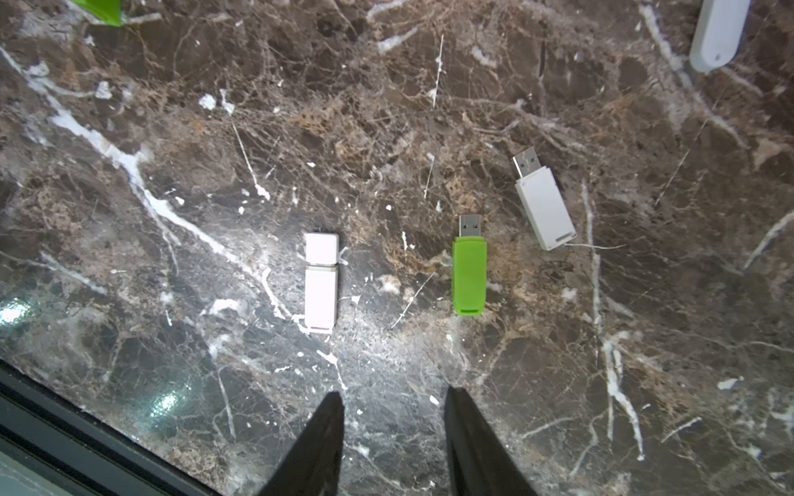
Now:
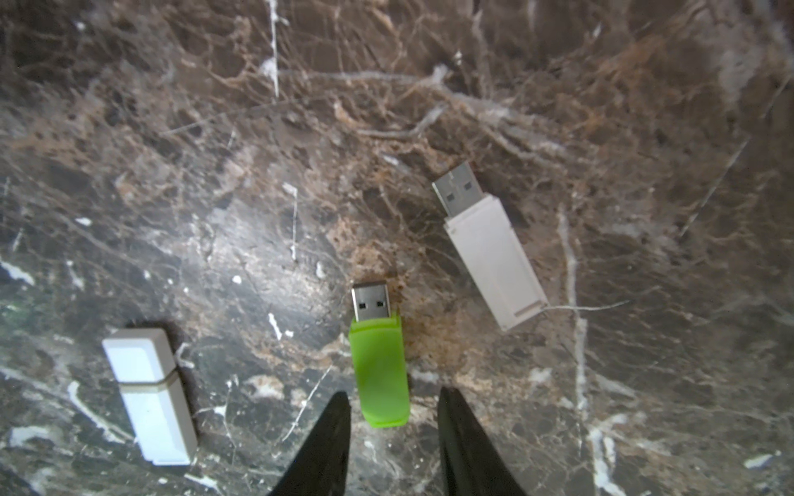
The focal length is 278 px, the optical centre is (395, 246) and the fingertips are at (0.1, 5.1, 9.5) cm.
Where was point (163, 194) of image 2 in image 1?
[360, 153]
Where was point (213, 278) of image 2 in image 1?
[375, 205]
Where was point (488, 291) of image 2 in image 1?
[540, 223]
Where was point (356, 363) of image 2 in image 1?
[455, 265]
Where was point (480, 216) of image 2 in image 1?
[539, 177]
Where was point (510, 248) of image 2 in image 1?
[555, 197]
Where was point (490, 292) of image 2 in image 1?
[541, 224]
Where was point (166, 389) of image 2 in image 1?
[334, 272]
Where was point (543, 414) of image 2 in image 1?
[571, 325]
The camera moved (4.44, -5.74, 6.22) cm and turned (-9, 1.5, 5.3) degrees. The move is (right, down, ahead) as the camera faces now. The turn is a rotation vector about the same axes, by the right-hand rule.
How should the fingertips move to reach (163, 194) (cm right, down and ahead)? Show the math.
Same point in image 1: (360, 153)
Lens distortion: small
Without the rotation = (360, 153) rotated by (9, -1.5, -5.3) degrees = (339, 105)
Disparity in x = 339 - 163 = 176 px
Pixels from centre = 339 - 395 = -56 px
Depth = (focal length * move right - pixels from centre * move ahead) / disparity = (278 * 4.44 - (-56) * 6.22) / 176 = (1234.32 - (-348.32)) / 176 = 1582.64 / 176 = 9.0 cm
Right of the camera = (x - centre x) * depth / focal length = (163 - 395) * 9.0 / 278 = -7.5 cm
Down from the camera = (y - centre y) * depth / focal length = (194 - 246) * 9.0 / 278 = -1.7 cm
Offset = (right, down, depth) - fingertips = (-7.5, -1.7, 9.0) - (0.1, 5.1, 9.5) = (-7.6, -6.8, -0.5) cm
Between the fingers? no
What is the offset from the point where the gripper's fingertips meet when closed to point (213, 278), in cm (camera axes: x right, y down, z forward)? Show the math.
Same point in image 1: (375, 205)
Lens distortion: small
Without the rotation = (375, 205) rotated by (9, -1.5, -5.3) degrees = (361, 161)
Disparity in x = 361 - 213 = 148 px
Pixels from centre = 361 - 395 = -34 px
Depth = (focal length * move right - pixels from centre * move ahead) / disparity = (278 * 4.44 - (-34) * 6.22) / 148 = (1234.32 - (-211.48)) / 148 = 1445.8 / 148 = 9.8 cm
Right of the camera = (x - centre x) * depth / focal length = (213 - 395) * 9.8 / 278 = -6.4 cm
Down from the camera = (y - centre y) * depth / focal length = (278 - 246) * 9.8 / 278 = 1.1 cm
Offset = (right, down, depth) - fingertips = (-6.4, 1.1, 9.8) - (0.1, 5.1, 9.5) = (-6.5, -4.0, 0.3) cm
Between the fingers? no
